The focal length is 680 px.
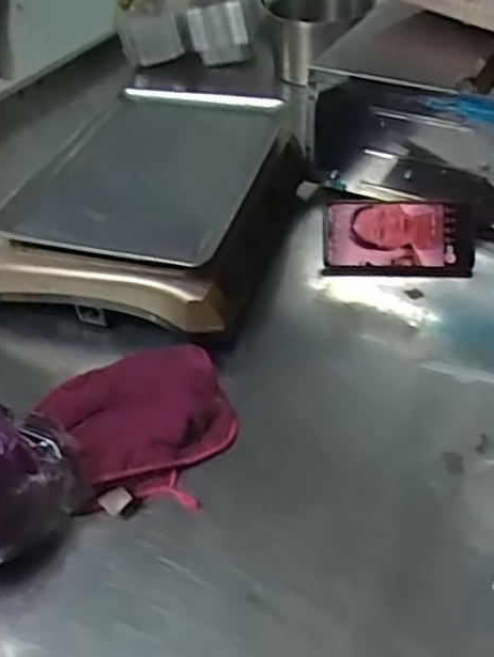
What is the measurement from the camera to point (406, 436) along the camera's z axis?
602 millimetres

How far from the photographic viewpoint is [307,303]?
745mm

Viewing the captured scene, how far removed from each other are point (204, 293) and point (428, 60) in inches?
16.16

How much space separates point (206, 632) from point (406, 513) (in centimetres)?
18.0

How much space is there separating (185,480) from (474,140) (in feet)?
1.546

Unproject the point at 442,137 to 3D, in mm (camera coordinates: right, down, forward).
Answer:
(215, -213, 755)

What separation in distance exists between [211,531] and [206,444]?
0.075 metres

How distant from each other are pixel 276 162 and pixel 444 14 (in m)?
0.261

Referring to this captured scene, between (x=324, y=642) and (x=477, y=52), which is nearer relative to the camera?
(x=324, y=642)

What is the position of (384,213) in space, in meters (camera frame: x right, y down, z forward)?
(0.151, -0.129, 0.757)

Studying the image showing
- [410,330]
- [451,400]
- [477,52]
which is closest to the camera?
[451,400]

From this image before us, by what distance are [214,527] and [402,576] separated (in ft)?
0.474

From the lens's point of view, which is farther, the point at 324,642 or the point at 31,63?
the point at 31,63

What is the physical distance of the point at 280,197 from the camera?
87.5 cm

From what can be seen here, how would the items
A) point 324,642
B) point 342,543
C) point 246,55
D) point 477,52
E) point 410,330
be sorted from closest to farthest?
point 324,642 → point 342,543 → point 410,330 → point 477,52 → point 246,55

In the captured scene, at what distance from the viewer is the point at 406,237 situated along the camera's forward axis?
2.474 feet

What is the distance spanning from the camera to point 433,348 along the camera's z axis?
26.70 inches

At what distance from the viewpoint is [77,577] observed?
529mm

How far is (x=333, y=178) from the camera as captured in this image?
0.857 metres

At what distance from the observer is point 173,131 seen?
84.2 centimetres

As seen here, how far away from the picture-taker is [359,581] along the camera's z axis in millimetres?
523

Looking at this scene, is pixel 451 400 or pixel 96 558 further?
pixel 451 400

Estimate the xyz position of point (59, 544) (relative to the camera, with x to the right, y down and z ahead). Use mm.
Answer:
(-150, 171, 549)
